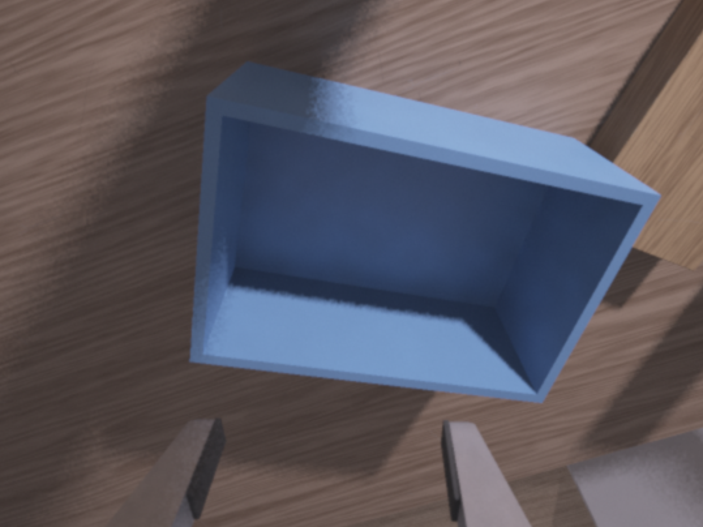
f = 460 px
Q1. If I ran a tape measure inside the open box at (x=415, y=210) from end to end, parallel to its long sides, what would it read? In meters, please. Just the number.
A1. 0.208

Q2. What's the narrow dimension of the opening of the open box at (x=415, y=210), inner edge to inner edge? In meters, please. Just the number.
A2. 0.137

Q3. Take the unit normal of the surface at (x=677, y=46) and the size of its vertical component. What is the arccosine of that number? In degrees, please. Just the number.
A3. 90

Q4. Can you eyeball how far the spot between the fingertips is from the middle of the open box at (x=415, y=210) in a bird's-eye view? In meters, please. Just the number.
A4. 0.062

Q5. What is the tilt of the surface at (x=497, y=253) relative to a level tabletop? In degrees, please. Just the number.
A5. 0

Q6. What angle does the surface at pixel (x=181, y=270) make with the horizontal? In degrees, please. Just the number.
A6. 0

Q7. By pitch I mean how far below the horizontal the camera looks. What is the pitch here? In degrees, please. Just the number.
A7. 58

